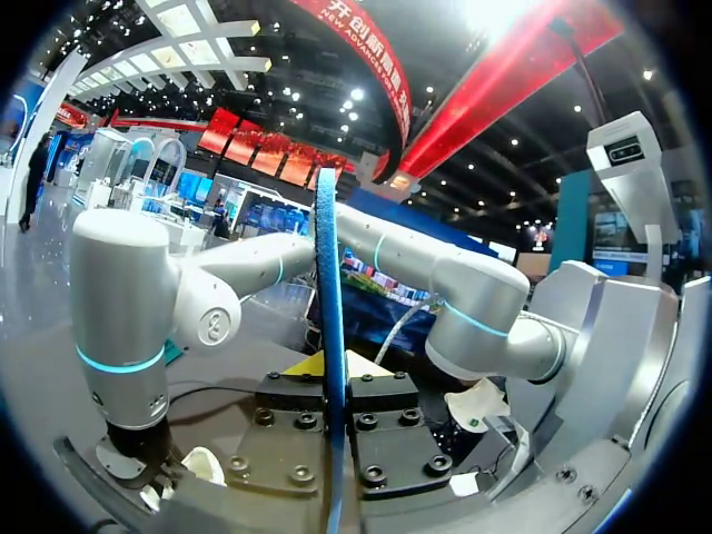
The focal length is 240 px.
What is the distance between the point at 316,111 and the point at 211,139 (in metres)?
3.605

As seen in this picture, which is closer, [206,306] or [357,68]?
[206,306]

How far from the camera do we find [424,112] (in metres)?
4.641

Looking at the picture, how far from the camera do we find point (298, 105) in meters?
5.382

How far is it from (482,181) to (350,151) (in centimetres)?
432.3

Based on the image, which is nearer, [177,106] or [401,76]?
[401,76]

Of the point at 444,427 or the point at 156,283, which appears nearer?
the point at 156,283

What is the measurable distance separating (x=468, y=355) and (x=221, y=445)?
523 mm

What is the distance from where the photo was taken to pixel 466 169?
607.7 centimetres

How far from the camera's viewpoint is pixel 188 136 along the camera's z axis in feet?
19.041

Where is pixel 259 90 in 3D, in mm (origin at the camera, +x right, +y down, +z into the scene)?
(-2477, -4920, 4908)

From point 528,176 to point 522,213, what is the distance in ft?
6.219

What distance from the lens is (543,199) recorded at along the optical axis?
17.741 ft

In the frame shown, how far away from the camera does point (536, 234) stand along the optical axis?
6.319m

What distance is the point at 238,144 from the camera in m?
6.382

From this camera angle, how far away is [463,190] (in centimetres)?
715.6

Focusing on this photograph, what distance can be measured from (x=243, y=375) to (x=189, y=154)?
8431 mm

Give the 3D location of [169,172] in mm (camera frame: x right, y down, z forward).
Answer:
(-4636, -2421, 4463)

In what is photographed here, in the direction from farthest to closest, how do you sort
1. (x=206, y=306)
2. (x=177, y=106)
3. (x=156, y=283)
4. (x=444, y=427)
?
(x=177, y=106) > (x=444, y=427) > (x=206, y=306) > (x=156, y=283)

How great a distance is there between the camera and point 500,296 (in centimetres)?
27.2

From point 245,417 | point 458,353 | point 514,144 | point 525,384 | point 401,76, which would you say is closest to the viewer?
point 458,353

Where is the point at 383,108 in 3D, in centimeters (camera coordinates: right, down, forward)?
(74.6, -335.9, 417.4)

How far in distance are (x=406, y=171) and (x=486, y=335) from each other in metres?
6.908
